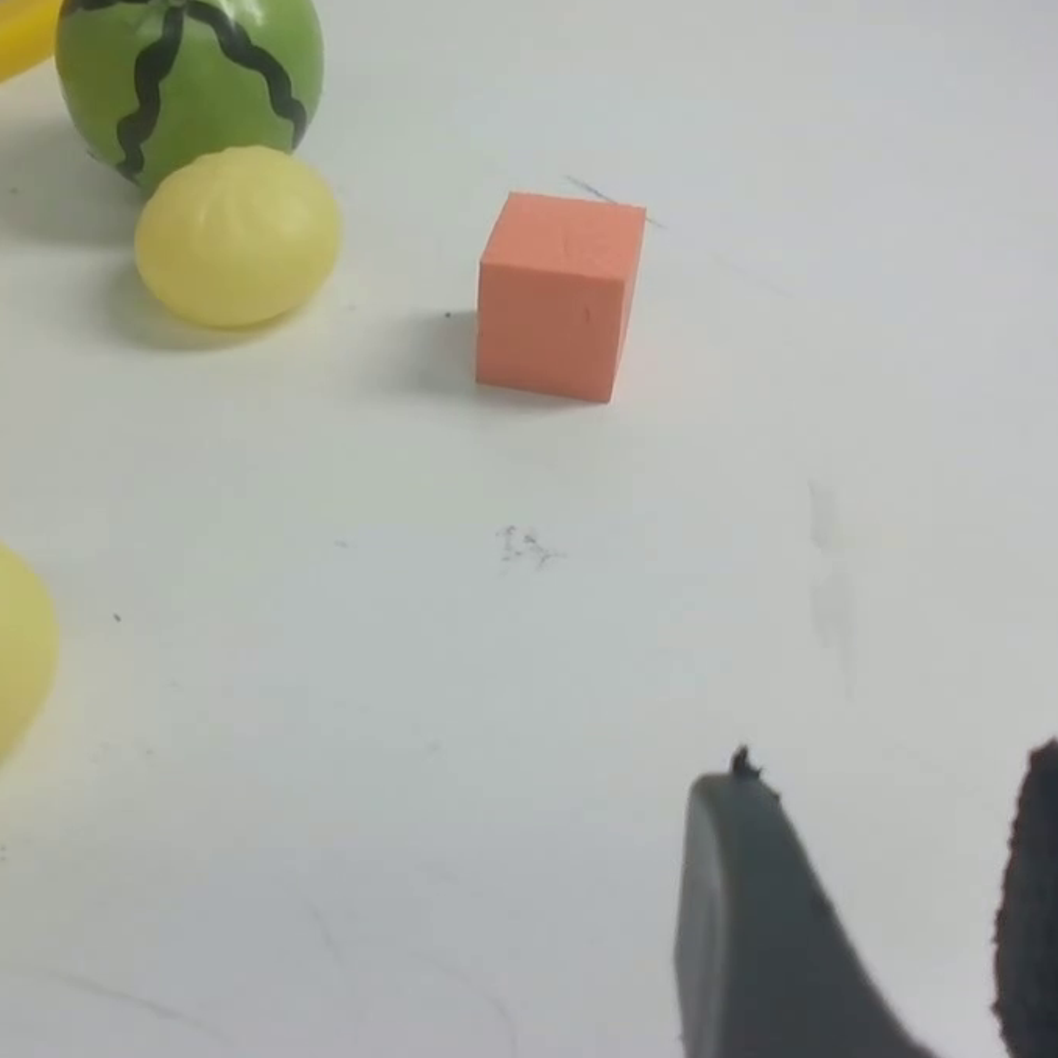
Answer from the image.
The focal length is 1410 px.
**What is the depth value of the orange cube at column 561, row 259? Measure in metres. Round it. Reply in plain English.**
The depth is 0.32 metres.

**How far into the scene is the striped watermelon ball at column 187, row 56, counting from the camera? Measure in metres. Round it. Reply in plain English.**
Looks like 0.37 metres.

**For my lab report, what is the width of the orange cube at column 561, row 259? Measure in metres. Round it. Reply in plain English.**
Around 0.03 metres across.

